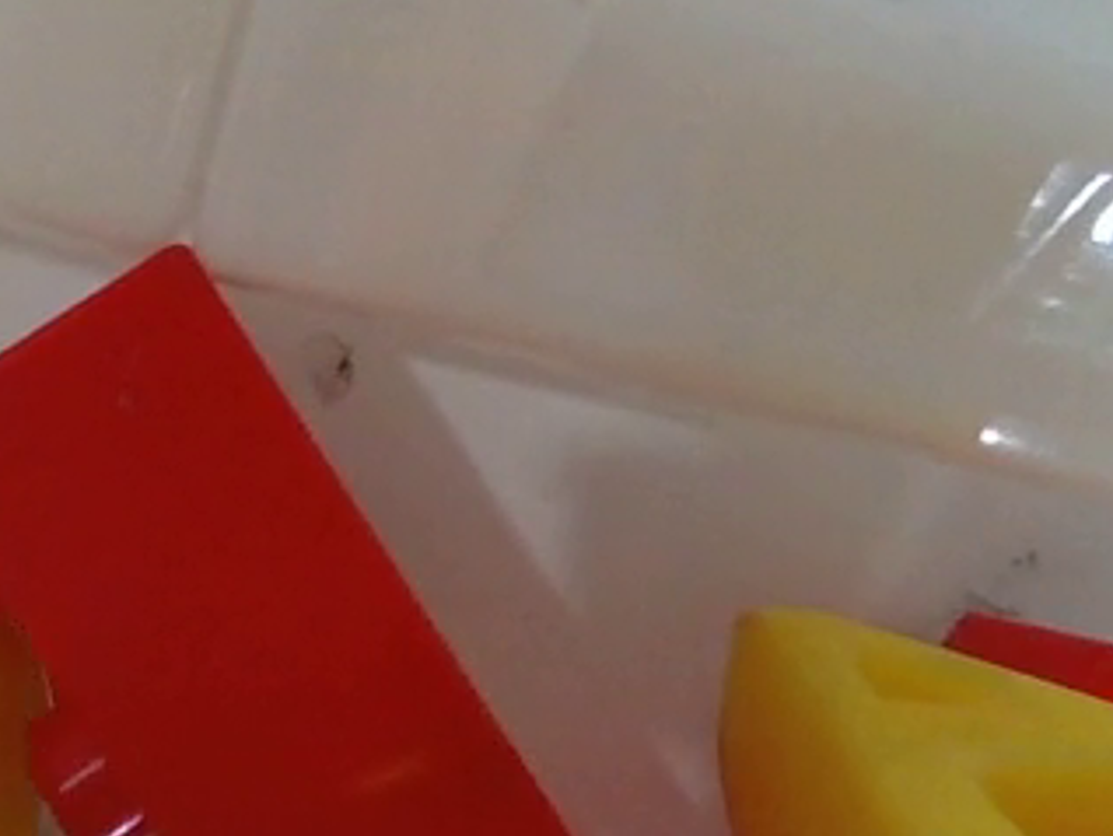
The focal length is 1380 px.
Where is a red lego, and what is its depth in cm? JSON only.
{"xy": [271, 715], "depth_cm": 7.9}
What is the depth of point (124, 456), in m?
0.08
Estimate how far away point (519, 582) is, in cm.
11.0
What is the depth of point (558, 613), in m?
0.11
